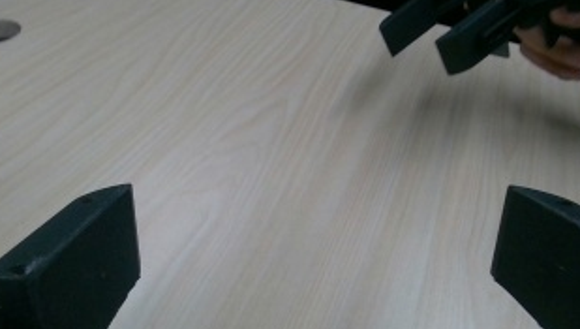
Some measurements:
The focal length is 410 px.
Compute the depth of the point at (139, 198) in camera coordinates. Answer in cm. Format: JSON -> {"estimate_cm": 24.3}
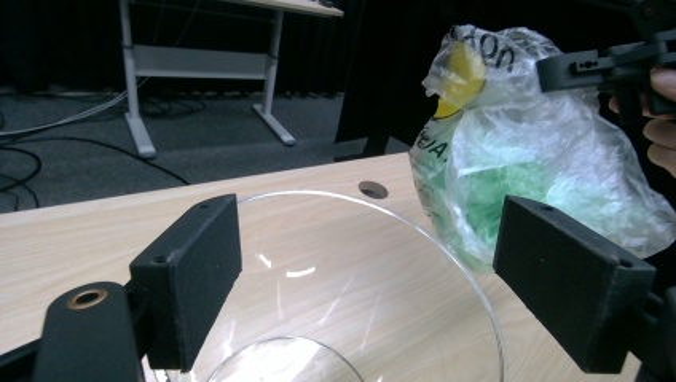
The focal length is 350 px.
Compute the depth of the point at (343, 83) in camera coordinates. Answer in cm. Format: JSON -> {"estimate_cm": 297.6}
